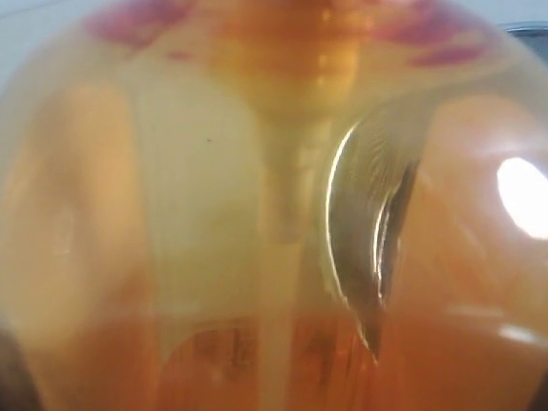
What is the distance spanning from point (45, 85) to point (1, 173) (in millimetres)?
80

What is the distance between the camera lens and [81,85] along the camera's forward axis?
35.8 cm

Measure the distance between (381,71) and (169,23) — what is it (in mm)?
177

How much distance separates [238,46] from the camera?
37.5 cm

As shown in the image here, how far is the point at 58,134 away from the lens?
336mm

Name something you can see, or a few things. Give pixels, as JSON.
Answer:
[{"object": "bottle", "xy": [271, 211]}]

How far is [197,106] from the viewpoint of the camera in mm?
350

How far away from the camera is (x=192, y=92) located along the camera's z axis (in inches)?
14.02

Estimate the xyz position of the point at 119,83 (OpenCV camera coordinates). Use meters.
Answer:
(-0.118, -0.093, 0.360)

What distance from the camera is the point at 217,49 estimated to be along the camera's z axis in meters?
0.376

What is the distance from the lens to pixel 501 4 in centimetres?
37.9

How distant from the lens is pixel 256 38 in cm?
37.7

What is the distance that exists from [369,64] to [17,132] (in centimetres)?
26.4

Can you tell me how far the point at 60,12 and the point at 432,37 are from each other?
0.310 metres

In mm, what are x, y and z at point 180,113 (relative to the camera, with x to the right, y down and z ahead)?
(-69, -68, 347)
